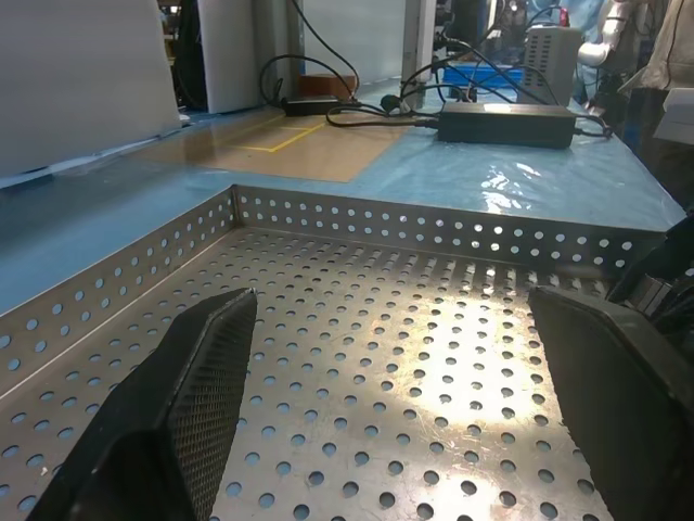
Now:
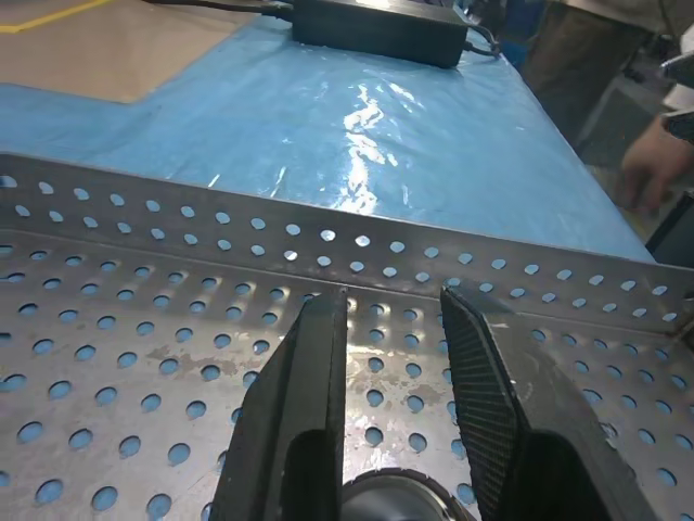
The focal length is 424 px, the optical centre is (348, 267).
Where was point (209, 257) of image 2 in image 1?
[410, 247]
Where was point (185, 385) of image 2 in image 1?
[409, 293]
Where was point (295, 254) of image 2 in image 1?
[459, 243]
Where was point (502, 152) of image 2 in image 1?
[603, 198]
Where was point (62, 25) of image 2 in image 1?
[293, 145]
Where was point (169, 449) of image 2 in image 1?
[407, 311]
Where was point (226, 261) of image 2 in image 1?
[419, 249]
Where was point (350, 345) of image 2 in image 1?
[493, 285]
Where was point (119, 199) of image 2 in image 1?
[367, 216]
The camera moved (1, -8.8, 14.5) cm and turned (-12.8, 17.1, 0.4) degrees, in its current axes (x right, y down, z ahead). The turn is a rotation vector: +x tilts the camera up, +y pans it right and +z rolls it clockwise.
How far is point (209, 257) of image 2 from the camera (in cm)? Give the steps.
In image 1: (410, 247)
Lens distortion: small
Corrected for the turn = (410, 247) rotated by (12.8, -17.1, -0.4) degrees = (281, 149)
Parallax in y = 149 - 257 = -108 px
Pixels from centre = 149 - 267 = -118 px
Depth = (focal length × move down - pixels from centre × move ahead) / parallax = (424 × (-8.8) - (-118) × 14.5) / (-108) = (-3731.2 - (-1711)) / (-108) = -2020.2 / (-108) = 18.7 cm
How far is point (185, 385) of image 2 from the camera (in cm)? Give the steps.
In image 1: (409, 293)
Lens distortion: small
Corrected for the turn = (409, 293) rotated by (12.8, -17.1, -0.4) degrees = (281, 197)
Parallax in y = 197 - 385 = -188 px
Pixels from centre = 197 - 267 = -70 px
Depth = (focal length × move down - pixels from centre × move ahead) / parallax = (424 × (-8.8) - (-70) × 14.5) / (-188) = (-3731.2 - (-1015)) / (-188) = -2716.2 / (-188) = 14.4 cm
